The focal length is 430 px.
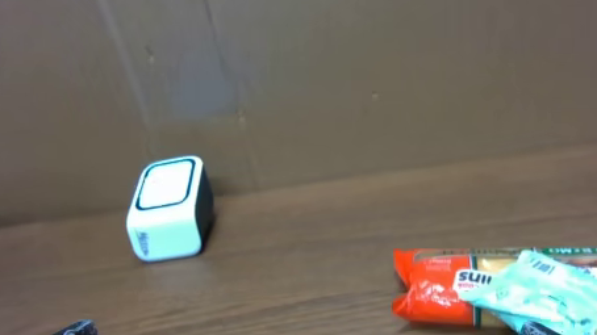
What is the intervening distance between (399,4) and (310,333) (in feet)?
1.316

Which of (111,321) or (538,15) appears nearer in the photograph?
(111,321)

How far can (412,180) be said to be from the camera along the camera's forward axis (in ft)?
1.915

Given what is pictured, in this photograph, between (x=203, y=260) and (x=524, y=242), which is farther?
(x=203, y=260)

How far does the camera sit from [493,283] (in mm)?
322

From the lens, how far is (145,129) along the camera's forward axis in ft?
2.127

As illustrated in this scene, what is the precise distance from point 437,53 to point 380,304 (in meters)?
0.336

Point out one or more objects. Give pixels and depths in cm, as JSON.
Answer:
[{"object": "brown cardboard wall", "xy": [414, 61], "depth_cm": 56.1}, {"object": "red packet", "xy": [441, 281], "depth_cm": 34.5}, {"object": "teal packet", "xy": [585, 302], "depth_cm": 27.6}]

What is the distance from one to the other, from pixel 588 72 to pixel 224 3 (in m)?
0.474

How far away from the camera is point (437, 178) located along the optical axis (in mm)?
577

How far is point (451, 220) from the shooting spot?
1.574ft

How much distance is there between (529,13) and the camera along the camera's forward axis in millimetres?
520

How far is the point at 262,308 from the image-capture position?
16.31 inches

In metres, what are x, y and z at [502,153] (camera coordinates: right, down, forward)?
(0.287, -0.020, 0.594)

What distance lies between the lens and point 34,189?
2.355 ft

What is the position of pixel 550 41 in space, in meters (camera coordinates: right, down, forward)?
(0.314, -0.157, 0.530)

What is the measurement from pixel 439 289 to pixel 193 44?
17.45 inches
